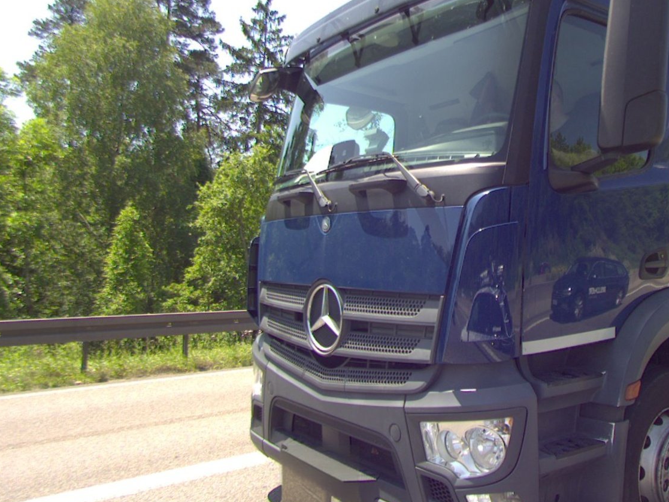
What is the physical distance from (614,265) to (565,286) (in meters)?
0.37

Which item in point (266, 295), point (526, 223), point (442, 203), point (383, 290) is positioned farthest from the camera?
point (266, 295)

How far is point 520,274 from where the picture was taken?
2.33m

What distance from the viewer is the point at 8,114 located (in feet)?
63.4

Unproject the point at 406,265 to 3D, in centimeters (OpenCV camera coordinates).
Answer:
(34, 6, 275)

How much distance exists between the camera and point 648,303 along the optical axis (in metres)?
2.80

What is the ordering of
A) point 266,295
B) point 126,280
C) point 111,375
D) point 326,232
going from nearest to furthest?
point 326,232, point 266,295, point 111,375, point 126,280

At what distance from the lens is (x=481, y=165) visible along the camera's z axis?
2.53 m

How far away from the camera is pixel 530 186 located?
7.93 feet

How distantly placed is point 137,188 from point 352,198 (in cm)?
2395

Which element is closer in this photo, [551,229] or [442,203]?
[551,229]

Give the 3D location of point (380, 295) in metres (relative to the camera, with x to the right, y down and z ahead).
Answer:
(0.23, 0.21, 2.88)

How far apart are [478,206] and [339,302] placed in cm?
102

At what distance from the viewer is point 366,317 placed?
2994 millimetres

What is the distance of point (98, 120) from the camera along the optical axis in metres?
28.1

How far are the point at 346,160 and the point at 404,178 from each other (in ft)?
2.40

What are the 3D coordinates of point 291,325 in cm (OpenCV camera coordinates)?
(-24, 43, 361)

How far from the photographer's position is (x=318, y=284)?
11.2 feet

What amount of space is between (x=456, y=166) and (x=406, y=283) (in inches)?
22.0

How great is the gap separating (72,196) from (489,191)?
2906cm

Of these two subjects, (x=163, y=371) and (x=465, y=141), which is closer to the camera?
(x=465, y=141)

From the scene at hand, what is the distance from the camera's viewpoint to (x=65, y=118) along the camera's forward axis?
2696 cm

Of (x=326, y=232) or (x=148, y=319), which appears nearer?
(x=326, y=232)
